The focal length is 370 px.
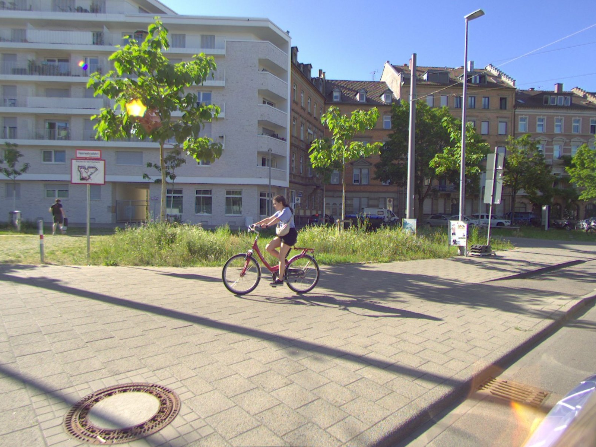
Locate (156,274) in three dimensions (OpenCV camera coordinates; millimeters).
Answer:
(-2822, 980, 7214)

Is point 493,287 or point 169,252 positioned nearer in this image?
point 493,287

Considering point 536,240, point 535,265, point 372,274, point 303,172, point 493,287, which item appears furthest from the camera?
point 303,172

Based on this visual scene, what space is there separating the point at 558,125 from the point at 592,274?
2074 inches

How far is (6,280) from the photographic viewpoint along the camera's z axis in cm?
614

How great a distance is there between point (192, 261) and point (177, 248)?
623 millimetres

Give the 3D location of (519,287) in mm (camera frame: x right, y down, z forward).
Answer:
(4686, 1295, 8199)

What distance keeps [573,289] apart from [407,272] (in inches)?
128

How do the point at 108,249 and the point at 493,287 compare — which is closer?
the point at 493,287

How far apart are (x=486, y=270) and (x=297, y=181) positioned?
99.8 feet

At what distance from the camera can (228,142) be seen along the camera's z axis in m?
33.6

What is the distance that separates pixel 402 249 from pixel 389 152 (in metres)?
23.4

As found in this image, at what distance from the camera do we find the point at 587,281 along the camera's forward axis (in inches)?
385

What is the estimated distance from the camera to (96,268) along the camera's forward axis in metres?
7.56

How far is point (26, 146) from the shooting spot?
1253 inches

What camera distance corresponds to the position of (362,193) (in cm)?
5044

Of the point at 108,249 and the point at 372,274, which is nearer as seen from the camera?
the point at 372,274

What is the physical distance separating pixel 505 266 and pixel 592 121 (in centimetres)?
5694

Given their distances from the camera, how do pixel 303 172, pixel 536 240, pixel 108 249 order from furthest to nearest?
pixel 303 172 → pixel 536 240 → pixel 108 249

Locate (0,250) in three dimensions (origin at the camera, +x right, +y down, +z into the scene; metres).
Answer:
(-8.68, 0.74, 10.24)

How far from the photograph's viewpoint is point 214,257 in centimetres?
947

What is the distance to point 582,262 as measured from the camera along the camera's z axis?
1399 cm

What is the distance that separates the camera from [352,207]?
50.4 metres
